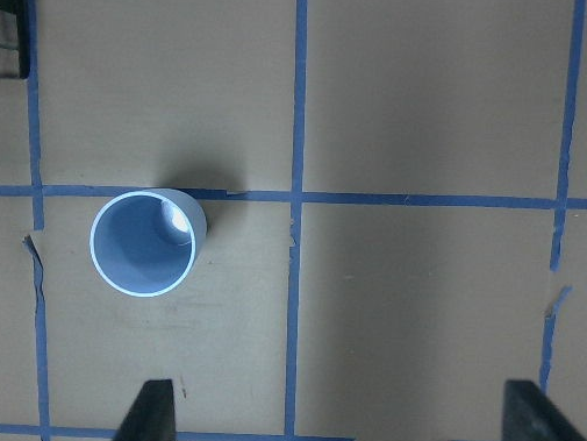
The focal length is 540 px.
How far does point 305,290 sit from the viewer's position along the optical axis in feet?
1.67

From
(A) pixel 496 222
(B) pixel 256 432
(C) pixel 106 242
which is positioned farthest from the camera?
(B) pixel 256 432

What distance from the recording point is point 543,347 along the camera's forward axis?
512 millimetres

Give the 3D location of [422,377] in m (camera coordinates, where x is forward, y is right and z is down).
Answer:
(0.520, 0.123, 0.150)

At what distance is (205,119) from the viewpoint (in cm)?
48.3

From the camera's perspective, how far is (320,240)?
0.50 m

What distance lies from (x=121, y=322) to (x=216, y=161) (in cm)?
18.1

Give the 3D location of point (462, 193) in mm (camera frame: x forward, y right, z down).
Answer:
(489, 154, -24)

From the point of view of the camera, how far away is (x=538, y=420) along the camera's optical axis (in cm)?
12.6

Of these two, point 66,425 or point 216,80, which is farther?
point 66,425

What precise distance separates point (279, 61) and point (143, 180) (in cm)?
16.5

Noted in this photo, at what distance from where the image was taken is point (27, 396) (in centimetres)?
53.3

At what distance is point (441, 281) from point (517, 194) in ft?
0.34

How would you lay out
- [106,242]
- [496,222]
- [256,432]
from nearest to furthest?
[106,242]
[496,222]
[256,432]

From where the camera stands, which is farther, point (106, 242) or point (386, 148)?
point (386, 148)

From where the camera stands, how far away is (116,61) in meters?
0.48

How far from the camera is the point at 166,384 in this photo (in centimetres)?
14.3

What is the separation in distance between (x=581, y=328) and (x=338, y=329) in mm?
228

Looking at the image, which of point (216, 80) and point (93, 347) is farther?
point (93, 347)

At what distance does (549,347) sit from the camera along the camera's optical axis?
51.2 centimetres

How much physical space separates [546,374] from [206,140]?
0.39 m

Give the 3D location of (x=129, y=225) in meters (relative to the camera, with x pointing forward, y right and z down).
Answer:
(0.459, -0.140, 0.004)

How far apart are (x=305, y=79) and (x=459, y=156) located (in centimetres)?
15.6
